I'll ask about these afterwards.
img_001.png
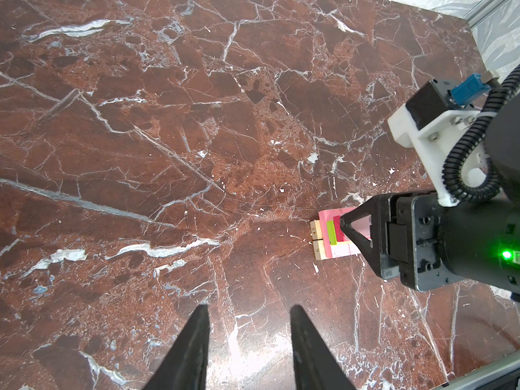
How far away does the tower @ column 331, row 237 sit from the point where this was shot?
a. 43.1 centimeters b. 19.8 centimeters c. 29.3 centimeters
c.
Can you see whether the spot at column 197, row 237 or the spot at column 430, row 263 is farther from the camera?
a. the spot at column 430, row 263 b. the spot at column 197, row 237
b.
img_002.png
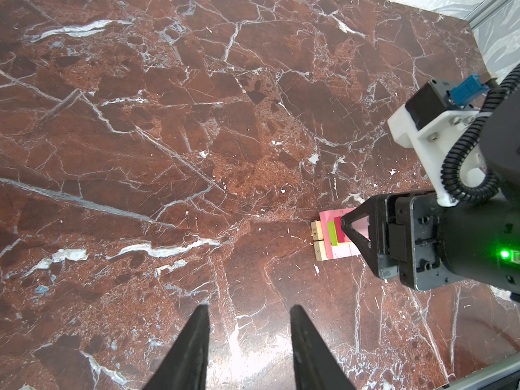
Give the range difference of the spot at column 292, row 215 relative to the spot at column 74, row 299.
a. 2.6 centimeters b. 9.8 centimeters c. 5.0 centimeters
b.
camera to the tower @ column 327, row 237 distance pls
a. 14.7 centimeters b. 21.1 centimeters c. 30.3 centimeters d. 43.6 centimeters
c.
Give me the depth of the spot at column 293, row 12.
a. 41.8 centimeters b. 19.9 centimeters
a.
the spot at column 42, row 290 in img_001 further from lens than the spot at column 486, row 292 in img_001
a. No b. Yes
a.
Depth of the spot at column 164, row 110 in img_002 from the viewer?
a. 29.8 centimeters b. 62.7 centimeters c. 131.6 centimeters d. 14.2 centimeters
a.
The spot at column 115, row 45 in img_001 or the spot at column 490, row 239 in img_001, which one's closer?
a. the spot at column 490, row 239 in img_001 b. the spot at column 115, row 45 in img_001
a.
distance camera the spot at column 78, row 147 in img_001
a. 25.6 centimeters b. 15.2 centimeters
a.
